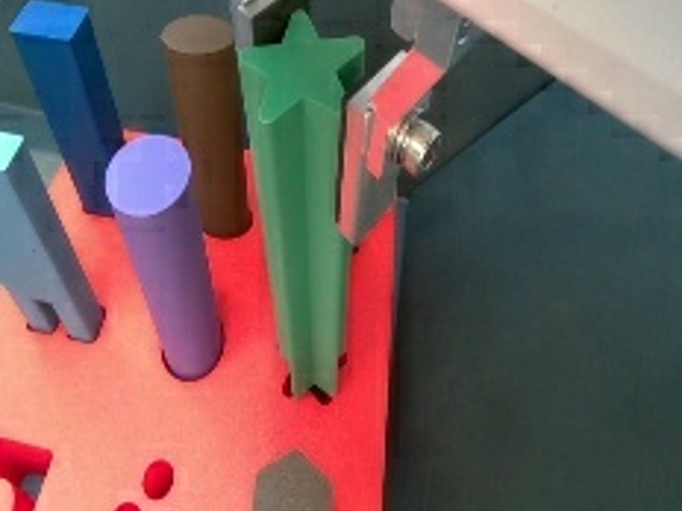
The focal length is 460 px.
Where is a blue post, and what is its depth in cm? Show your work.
Pixel: (57, 42)
Edge pixels: (49, 116), (111, 90)
Size in pixels = sqrt((111 - 49)^2 + (116 - 90)^2) = 67 px
Actual size ≈ 3.4 cm
Distance = focal length * actual size / size in pixels = 460 * 3.4 / 67 = 23.3 cm
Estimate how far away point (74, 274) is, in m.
0.227
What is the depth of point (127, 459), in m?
0.224
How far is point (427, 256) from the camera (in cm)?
32.0
